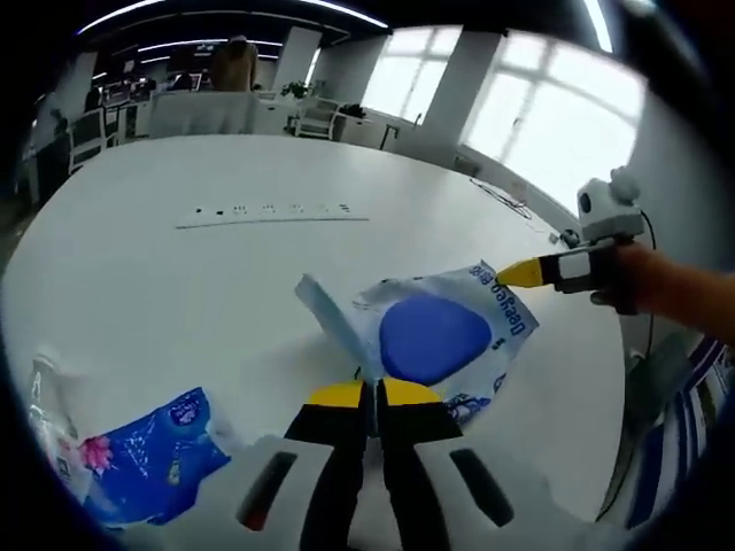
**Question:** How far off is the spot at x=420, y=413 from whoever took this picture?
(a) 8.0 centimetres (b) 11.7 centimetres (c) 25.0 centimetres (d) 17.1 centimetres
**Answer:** a

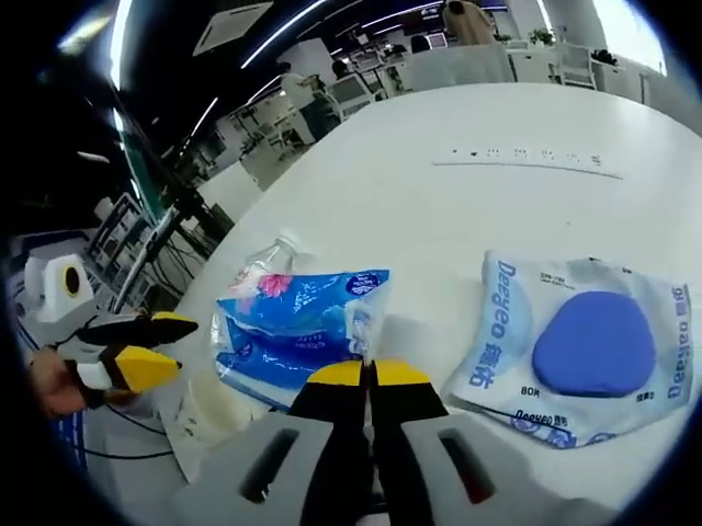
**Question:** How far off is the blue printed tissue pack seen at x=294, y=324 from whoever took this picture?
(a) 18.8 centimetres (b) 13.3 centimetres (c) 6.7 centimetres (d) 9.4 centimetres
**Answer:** b

